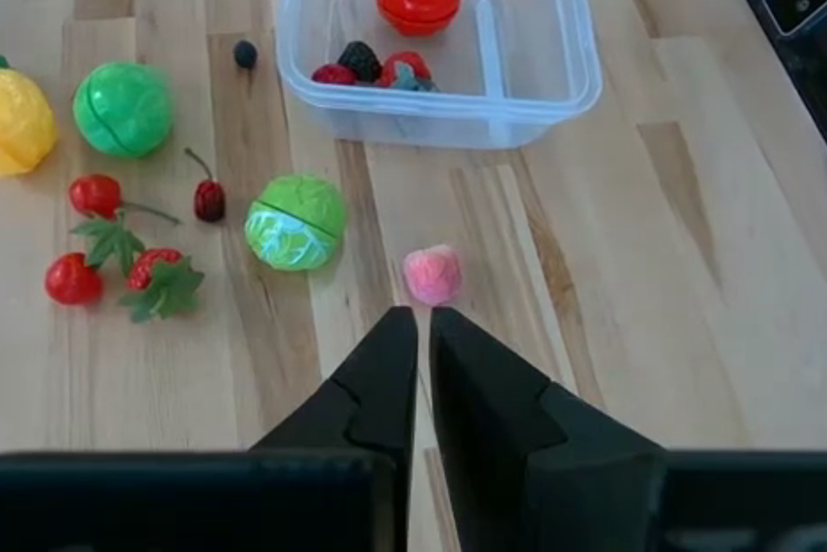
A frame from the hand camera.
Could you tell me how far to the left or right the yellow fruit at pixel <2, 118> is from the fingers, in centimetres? left 20.2
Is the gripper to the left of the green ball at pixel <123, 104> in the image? No.
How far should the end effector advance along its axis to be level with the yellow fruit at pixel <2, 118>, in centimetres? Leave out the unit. 19.5
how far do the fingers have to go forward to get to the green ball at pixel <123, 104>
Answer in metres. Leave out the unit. 0.209
